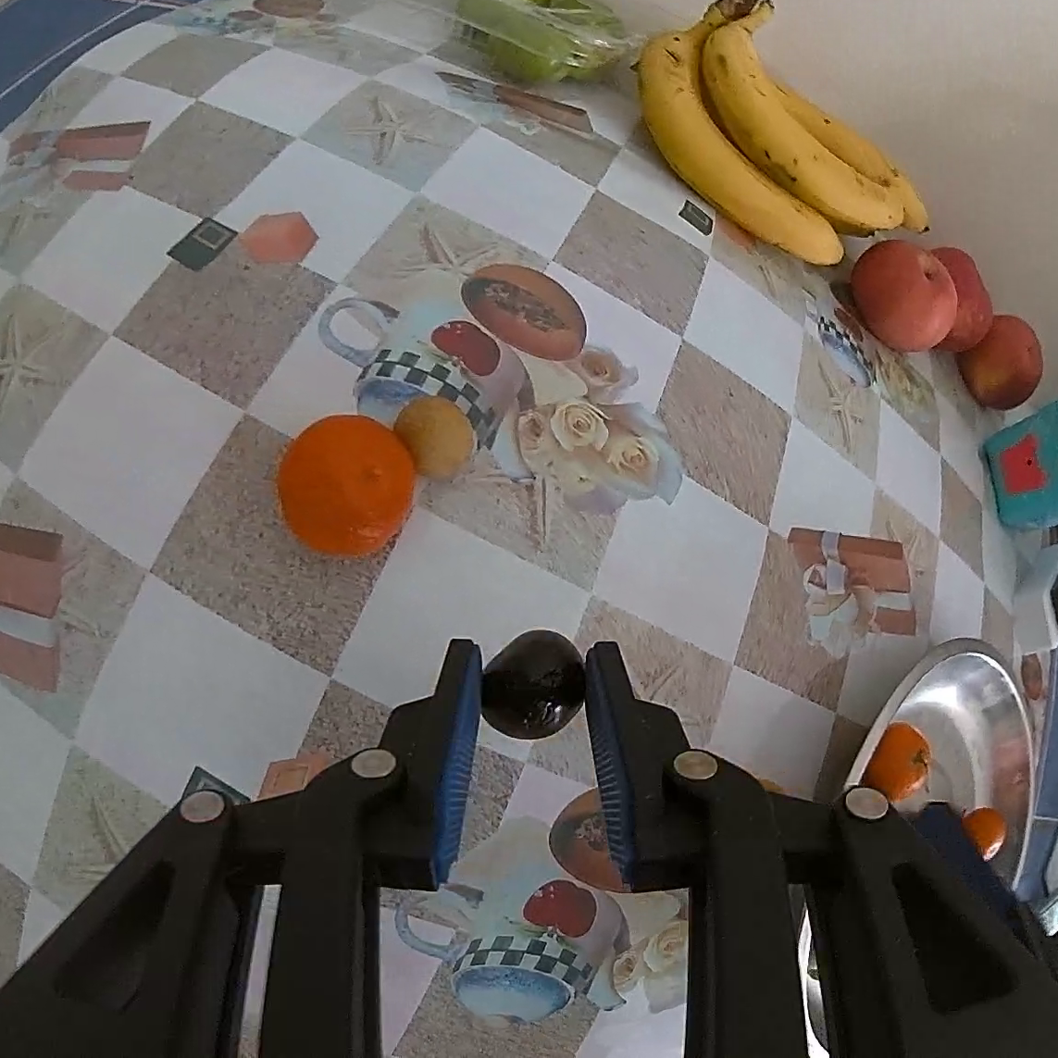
Which direction, as seen by the camera, would carry the dark fruit at column 534, row 679 toward the small fruit at column 343, row 479 rather than away from it: left or right?
A. left B. right
A. left
Seen from the reverse side of a transparent slide of this photo, which side of the small fruit at column 343, row 479 is the dark fruit at column 534, row 679 on: left or right?
A. left B. right
A. left
Which side of centre would the steel bowl at column 961, row 696 appear on in a copy of this photo wrongly mirrored left-to-right once, right or left?
A. right B. left
B. left
Pulling the steel bowl at column 961, row 696 toward the side edge of the photo it's farthest from: right or left?
A. left B. right
A. left
